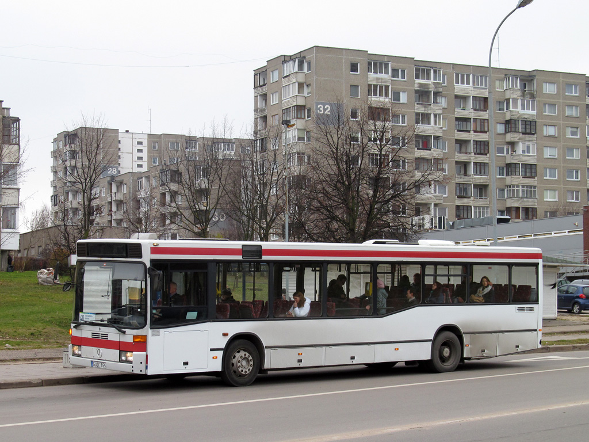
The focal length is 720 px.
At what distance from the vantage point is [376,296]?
1497 centimetres

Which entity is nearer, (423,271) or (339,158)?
(423,271)

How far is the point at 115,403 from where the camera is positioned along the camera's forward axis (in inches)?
432

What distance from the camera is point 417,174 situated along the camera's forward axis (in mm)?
47000

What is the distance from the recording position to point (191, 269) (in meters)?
12.8

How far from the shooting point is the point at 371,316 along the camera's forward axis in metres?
14.8

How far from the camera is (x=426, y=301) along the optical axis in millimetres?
15617

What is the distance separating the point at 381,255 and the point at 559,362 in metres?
6.36

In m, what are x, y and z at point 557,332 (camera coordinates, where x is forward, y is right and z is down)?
(27.44, 10.01, 4.23)

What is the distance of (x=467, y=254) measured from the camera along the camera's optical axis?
1625cm

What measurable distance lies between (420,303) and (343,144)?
1906cm

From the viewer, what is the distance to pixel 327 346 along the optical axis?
46.2 feet

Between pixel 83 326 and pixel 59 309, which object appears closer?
pixel 83 326

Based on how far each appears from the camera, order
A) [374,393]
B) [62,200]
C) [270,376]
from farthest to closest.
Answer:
1. [62,200]
2. [270,376]
3. [374,393]

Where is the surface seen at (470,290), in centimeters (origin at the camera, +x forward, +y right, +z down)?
(1630, 398, 157)

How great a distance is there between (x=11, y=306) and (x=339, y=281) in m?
15.3

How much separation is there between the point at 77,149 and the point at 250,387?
32.4 metres

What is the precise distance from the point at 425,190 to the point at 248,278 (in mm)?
29881

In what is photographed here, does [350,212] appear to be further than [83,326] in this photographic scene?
Yes

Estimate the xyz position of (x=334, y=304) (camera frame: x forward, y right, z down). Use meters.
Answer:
(14.37, 0.80, 1.67)

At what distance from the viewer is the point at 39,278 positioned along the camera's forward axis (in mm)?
37781

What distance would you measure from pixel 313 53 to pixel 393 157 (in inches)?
1697

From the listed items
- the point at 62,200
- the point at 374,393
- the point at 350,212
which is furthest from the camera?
the point at 62,200
